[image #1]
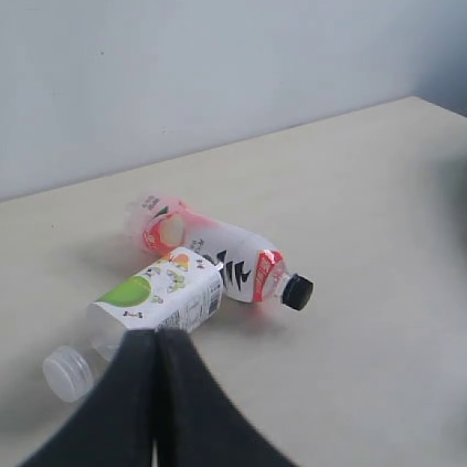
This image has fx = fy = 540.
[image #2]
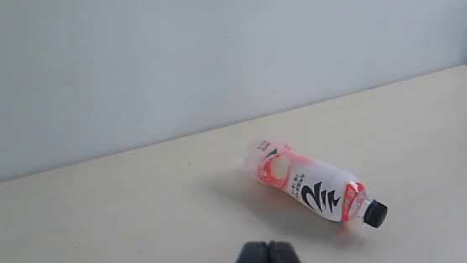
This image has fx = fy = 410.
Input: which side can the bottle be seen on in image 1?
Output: Left.
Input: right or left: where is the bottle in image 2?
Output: Right.
